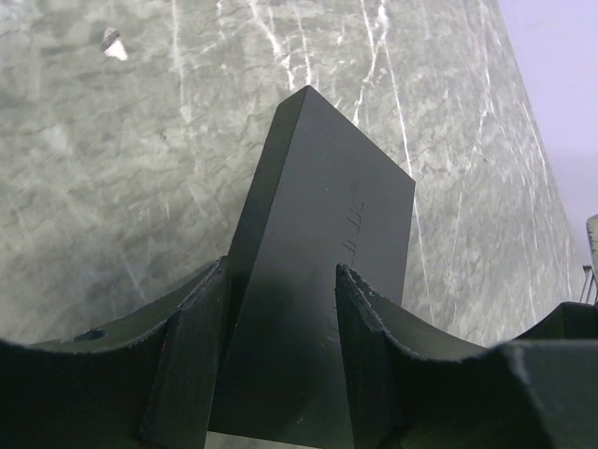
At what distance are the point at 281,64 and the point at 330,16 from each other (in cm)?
7.2

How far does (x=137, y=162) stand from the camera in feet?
0.479

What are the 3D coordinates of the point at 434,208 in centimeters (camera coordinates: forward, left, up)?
(29.9, -11.2, 1.5)

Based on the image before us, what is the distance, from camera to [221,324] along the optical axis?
13.2 cm

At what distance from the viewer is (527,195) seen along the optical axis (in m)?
0.466

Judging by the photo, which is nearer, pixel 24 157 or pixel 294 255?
pixel 24 157

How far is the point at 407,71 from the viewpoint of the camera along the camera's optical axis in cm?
31.1

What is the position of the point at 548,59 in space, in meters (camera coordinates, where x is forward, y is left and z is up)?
(0.543, -0.376, 0.251)

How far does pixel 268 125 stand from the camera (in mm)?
196

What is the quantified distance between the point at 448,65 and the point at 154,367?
1.311ft

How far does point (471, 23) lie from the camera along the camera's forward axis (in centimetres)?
44.5

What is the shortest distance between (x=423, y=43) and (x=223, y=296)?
324mm

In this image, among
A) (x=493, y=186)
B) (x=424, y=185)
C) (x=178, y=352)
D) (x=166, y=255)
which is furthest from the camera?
(x=493, y=186)

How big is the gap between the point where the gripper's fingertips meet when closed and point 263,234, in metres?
0.017

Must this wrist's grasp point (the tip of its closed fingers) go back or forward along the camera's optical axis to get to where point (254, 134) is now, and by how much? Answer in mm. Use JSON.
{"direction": "forward", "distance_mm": 39}

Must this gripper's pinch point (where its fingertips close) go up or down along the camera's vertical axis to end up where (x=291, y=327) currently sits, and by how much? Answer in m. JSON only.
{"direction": "down", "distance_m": 0.025}

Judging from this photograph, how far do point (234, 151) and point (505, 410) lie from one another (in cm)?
16.1

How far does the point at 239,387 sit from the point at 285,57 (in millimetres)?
178

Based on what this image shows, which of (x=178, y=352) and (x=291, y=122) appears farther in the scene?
(x=291, y=122)

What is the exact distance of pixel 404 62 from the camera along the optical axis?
12.17 inches

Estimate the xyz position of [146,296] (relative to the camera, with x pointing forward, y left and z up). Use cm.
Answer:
(13.9, 5.8, -2.7)

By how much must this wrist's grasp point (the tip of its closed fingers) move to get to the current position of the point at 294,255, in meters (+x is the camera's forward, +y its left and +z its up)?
(0.011, -0.005, 0.005)

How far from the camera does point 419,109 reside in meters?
0.312

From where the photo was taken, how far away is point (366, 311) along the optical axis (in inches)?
3.66

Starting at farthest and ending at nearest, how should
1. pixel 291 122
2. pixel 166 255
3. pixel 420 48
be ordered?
pixel 420 48, pixel 291 122, pixel 166 255

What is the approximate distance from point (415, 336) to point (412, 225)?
207 mm

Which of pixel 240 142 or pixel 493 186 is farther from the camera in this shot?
pixel 493 186
